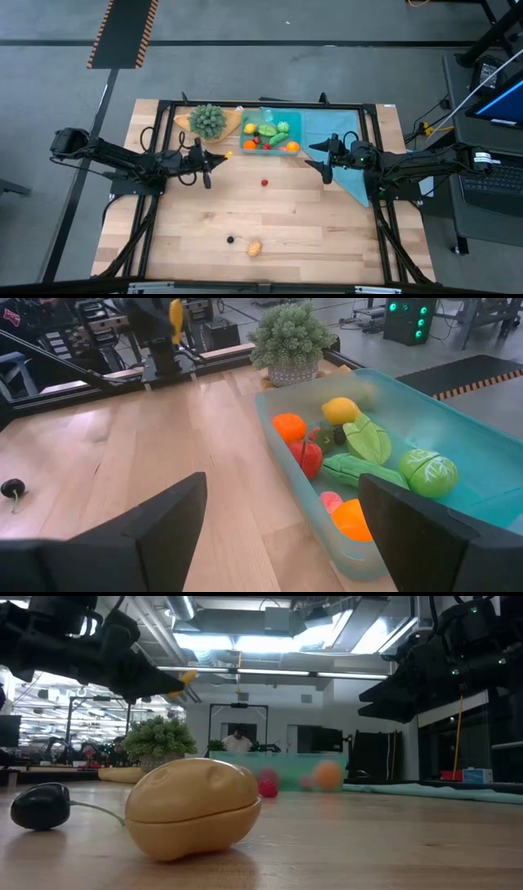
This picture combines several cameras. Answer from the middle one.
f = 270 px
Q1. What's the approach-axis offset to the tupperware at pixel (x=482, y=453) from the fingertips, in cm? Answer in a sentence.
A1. Ignoring sideways offset, the tupperware at pixel (x=482, y=453) is ahead of the fingertips along the tool axis by 14.8 centimetres.

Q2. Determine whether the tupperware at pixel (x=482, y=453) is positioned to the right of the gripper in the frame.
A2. yes

